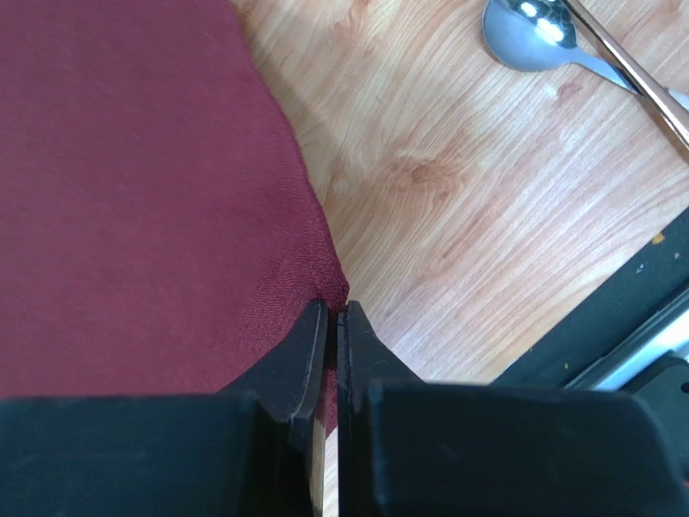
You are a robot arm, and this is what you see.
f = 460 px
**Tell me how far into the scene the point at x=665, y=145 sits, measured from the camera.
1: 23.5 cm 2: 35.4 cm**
1

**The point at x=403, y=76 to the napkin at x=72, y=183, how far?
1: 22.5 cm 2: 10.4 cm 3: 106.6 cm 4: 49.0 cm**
1

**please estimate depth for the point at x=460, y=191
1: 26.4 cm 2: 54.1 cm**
1

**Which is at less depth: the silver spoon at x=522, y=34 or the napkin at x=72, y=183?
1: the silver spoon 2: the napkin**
1

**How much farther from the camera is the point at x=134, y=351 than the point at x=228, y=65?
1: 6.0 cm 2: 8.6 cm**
1

